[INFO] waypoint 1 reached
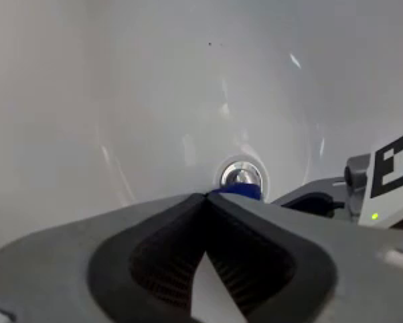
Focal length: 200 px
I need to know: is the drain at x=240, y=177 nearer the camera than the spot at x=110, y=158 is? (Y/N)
N.

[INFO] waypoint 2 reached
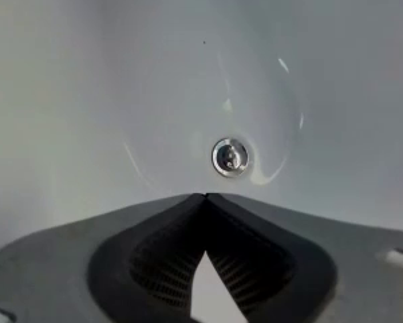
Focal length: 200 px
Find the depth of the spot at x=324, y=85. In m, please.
0.33

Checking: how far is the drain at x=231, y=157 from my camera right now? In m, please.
0.36

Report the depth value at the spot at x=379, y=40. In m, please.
0.23

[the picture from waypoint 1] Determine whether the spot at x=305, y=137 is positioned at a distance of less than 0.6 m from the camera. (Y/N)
Y.

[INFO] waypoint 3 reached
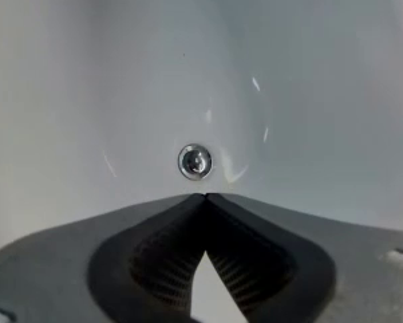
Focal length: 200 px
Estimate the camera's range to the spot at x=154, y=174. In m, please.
0.37

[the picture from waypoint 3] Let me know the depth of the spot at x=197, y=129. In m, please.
0.40

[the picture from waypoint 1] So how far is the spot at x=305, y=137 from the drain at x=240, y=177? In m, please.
0.14

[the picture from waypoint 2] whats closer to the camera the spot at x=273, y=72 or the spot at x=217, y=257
spot at x=217, y=257

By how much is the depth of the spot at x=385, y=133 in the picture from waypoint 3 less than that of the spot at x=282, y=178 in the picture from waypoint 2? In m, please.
0.11

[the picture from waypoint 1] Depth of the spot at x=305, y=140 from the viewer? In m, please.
0.33

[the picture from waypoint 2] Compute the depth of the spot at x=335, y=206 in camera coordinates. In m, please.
0.34

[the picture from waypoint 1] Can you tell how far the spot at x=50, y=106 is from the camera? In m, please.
0.23

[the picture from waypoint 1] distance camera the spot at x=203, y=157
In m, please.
0.29

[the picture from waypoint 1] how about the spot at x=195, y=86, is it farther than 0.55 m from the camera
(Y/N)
N.

